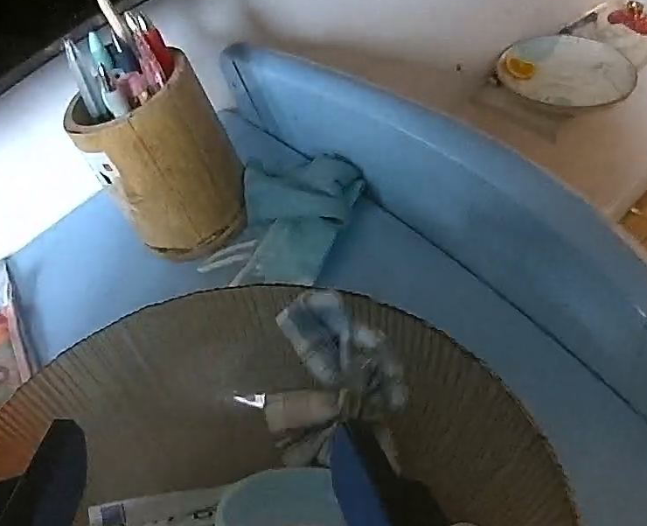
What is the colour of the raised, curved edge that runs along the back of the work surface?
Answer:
The raised, curved edge is blue.
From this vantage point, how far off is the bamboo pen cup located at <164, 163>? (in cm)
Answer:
32.4 centimetres
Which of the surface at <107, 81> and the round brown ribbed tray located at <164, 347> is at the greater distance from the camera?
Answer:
the surface at <107, 81>
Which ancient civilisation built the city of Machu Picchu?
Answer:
Machu Picchu was built by the Inca civilisation.
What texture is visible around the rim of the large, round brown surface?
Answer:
Fine radiating ridges
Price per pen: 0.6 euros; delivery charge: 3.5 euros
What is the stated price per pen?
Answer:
The stated price per pen is 0.6 euros.
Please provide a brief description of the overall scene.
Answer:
A cylindrical wooden container filled with pens stands on a blue surface beside a folded teal cloth. In front of them is a large, round brown surface on which a bunched blue and white cloth lies, and a shallow dish rests on a pale surface in the background. Dark parts of the gripper are visible along the bottom edge.
